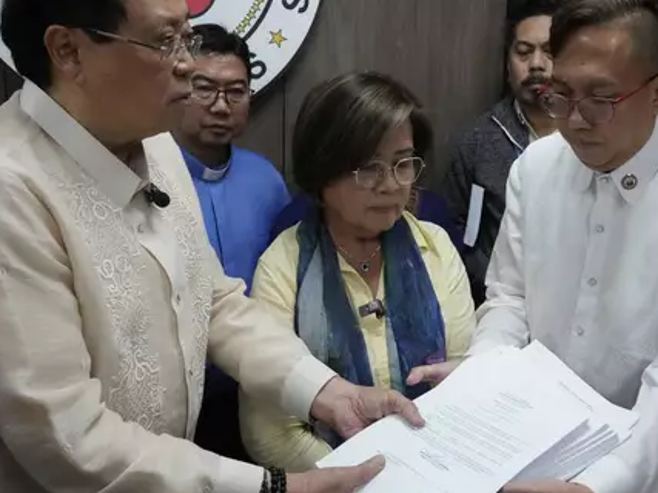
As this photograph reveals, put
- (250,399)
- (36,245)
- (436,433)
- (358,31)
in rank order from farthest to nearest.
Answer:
(358,31), (250,399), (436,433), (36,245)

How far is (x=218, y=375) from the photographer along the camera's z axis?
1986mm

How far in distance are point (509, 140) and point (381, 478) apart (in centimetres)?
175

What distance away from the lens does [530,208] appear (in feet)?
5.48

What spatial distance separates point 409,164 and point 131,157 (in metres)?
0.66

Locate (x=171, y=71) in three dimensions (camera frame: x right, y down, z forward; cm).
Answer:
(-24, -27, 128)

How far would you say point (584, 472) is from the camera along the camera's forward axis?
1.31 metres

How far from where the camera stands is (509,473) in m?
1.22

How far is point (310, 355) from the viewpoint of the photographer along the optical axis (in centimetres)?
162

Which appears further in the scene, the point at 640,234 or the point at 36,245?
the point at 640,234

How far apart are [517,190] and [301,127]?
1.63ft

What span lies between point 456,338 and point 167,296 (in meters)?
0.72

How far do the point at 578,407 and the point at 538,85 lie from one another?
171 centimetres

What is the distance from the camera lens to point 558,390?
4.50ft

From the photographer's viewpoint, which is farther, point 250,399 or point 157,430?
point 250,399

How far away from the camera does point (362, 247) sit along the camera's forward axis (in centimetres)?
185

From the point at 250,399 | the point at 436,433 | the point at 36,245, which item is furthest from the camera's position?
the point at 250,399

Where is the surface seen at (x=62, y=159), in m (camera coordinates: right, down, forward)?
(-0.40, -0.13, 1.25)

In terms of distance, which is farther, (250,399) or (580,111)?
(250,399)

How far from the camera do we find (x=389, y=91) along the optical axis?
5.86 feet

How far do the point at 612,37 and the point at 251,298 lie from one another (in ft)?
2.90

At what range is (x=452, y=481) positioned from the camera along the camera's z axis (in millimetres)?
1252

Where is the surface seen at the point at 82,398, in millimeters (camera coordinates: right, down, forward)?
(-344, 212, 1169)
